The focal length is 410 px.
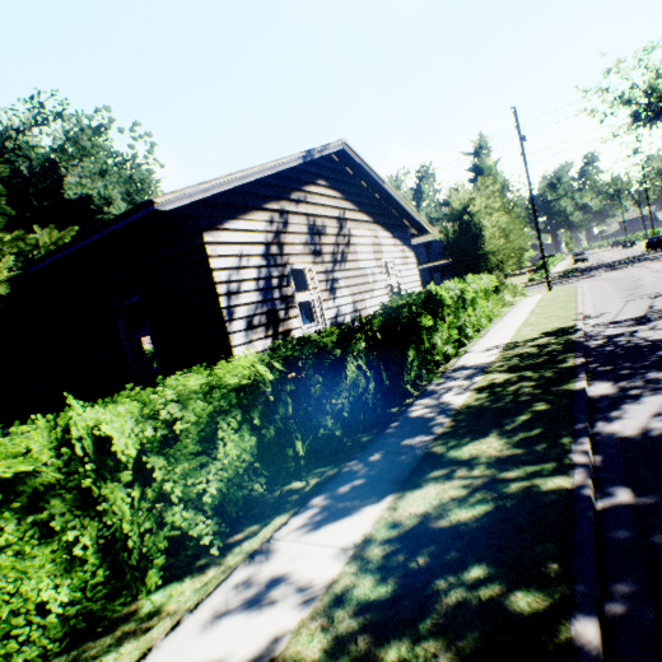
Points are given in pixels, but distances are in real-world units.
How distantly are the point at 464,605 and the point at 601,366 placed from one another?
7.12m

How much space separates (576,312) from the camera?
14982mm

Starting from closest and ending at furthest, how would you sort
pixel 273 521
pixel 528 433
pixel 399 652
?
pixel 399 652 → pixel 273 521 → pixel 528 433

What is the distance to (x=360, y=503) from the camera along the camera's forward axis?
494cm

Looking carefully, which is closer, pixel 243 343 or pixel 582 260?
pixel 243 343

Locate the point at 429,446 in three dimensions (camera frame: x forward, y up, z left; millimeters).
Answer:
(6113, -1745, -1506)

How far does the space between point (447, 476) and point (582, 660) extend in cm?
266

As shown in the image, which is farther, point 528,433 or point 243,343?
point 243,343

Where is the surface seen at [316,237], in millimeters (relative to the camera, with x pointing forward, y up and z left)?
(10147, 2332, 347)

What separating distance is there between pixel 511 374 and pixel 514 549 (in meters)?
5.94

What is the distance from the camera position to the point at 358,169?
1220 cm

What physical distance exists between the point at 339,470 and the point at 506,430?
256cm

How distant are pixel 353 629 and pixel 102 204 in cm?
3437

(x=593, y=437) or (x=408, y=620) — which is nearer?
(x=408, y=620)

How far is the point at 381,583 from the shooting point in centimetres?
348

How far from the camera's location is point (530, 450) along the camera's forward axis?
515 cm

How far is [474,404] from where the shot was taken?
24.6ft

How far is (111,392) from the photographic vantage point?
961cm

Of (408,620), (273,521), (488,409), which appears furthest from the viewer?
(488,409)

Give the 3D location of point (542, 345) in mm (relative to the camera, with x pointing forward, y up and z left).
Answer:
(10861, -391, -5831)

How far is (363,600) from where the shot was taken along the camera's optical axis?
3347 mm

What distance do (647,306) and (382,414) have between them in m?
11.6

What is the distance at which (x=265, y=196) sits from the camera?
8761 millimetres
